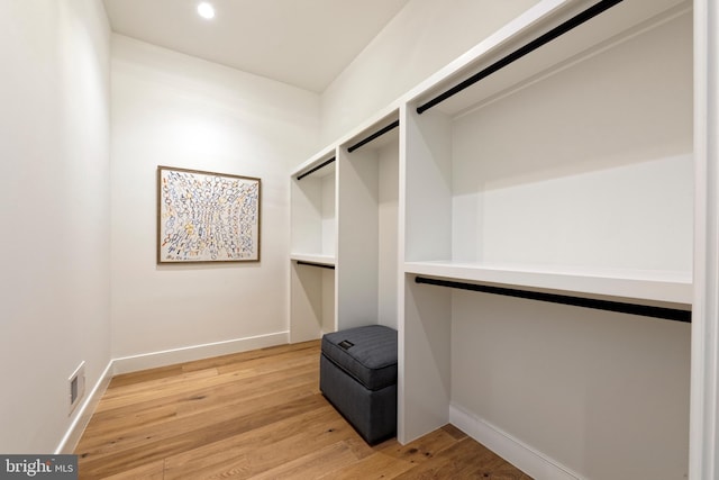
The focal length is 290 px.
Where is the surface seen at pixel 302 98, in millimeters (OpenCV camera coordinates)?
(-639, -1596, 3277)

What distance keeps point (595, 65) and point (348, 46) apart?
207cm

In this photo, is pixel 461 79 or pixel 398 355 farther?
pixel 398 355

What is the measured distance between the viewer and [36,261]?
1.16 meters

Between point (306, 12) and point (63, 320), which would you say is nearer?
point (63, 320)

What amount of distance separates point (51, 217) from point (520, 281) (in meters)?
1.96

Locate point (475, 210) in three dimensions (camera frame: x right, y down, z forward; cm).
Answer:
(63, -16, 158)

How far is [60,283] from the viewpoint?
1371mm

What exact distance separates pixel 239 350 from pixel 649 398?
294 cm

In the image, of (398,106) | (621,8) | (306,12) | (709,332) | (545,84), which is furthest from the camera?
(306,12)

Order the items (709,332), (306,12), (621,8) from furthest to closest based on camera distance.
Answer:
(306,12), (621,8), (709,332)

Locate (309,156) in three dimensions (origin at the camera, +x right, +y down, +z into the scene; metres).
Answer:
(-0.57, -0.94, 3.30)

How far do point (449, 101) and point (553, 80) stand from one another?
17.8 inches

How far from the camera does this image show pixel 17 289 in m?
1.02

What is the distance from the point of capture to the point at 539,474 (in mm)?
1287

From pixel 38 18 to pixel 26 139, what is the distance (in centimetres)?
53

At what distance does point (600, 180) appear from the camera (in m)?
1.12

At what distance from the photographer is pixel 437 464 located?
138 centimetres

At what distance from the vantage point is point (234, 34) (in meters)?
2.44

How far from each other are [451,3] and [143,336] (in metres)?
3.40

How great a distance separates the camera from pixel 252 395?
2059 mm

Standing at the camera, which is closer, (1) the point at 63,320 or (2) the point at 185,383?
(1) the point at 63,320

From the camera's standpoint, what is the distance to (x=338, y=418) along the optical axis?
5.82 ft
